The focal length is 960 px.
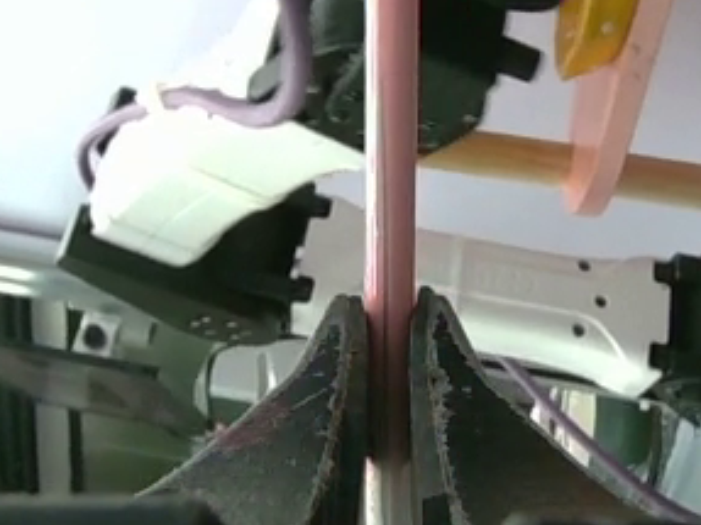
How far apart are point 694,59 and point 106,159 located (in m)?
0.53

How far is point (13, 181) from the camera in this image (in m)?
0.93

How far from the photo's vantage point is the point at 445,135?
28.3 centimetres

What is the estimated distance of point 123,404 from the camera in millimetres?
949

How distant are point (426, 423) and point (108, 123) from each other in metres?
0.37

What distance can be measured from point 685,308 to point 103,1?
541 millimetres

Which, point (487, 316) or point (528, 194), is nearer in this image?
point (487, 316)

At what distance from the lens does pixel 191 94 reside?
1.139 ft

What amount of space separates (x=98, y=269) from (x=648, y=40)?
11.24 inches

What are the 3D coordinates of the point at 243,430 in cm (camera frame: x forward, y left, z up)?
(9.5, 1.0, -1.6)

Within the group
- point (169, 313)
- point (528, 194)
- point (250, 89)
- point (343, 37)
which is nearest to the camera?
point (343, 37)

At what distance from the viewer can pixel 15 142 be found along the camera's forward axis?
89.8 centimetres

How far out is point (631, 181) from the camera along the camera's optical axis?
1.949 feet

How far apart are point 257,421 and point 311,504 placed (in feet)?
0.08

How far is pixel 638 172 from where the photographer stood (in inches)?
23.44

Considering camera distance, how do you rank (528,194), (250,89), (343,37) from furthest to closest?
(528,194)
(250,89)
(343,37)

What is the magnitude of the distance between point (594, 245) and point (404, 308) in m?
0.78

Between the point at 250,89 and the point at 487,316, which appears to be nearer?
the point at 250,89

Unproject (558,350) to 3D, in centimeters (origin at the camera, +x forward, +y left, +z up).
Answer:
(49.7, -10.8, -4.5)

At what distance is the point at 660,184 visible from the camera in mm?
597

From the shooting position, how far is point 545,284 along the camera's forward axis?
0.50m

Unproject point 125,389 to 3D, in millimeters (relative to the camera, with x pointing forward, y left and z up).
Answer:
(889, 200, -112)
